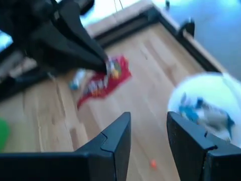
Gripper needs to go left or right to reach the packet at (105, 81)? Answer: Left, no doubt.
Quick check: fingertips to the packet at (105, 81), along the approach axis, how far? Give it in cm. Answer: About 6.6 cm along the axis.
